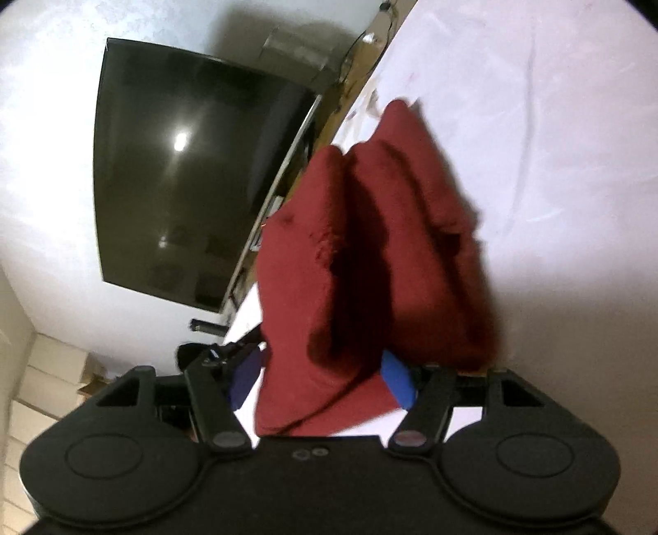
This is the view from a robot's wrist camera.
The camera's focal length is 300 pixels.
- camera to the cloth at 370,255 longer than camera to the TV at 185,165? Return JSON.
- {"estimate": false}
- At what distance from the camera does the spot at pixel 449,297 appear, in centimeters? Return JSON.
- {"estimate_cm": 12.2}
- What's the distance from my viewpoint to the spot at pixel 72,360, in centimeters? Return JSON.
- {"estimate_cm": 223.1}
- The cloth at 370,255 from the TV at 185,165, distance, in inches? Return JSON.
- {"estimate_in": 38.3}
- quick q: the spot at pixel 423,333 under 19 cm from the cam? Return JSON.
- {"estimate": true}
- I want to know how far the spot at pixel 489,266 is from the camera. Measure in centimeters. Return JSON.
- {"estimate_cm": 13.0}
